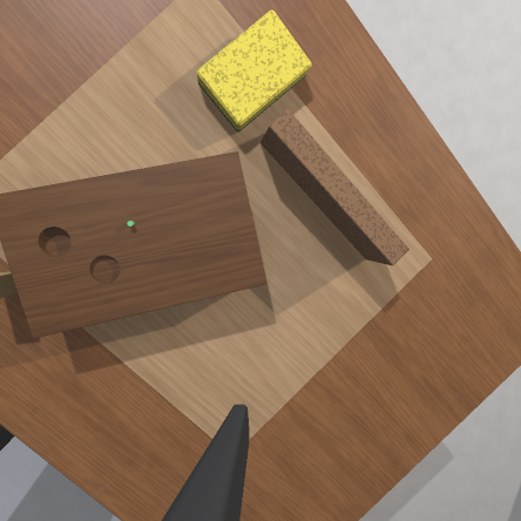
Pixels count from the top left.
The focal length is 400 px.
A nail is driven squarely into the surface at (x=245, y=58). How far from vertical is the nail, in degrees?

0°

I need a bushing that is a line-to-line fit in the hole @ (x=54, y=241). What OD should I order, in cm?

2.4 cm

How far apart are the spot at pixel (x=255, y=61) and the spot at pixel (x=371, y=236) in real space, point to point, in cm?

18.6 cm

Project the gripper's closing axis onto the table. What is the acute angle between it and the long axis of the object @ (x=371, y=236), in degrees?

46°

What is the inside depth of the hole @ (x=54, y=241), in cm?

0.9 cm

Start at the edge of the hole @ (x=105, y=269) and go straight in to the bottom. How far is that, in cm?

0.4 cm

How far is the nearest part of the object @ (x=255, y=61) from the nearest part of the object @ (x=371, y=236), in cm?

1.9 cm

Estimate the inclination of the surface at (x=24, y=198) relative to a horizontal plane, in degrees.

0°

